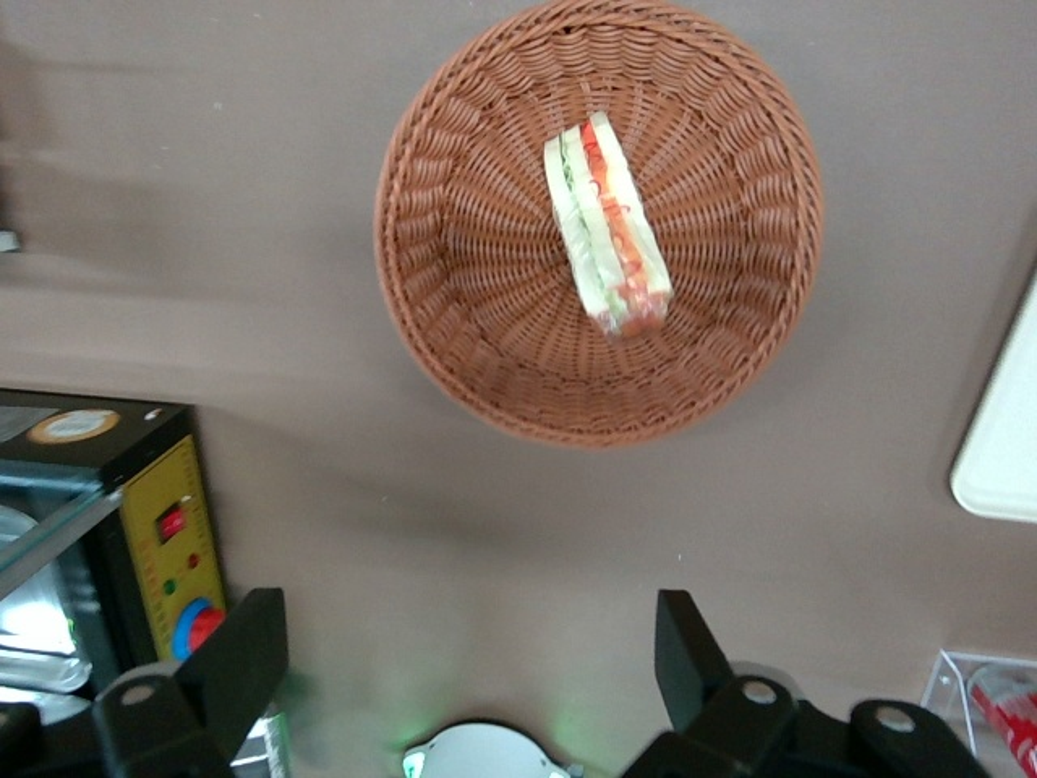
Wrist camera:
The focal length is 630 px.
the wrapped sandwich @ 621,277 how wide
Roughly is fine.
5cm

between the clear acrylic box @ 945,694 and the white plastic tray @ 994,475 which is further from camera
The clear acrylic box

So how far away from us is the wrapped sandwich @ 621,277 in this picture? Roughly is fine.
35cm

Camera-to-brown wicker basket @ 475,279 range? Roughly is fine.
48cm

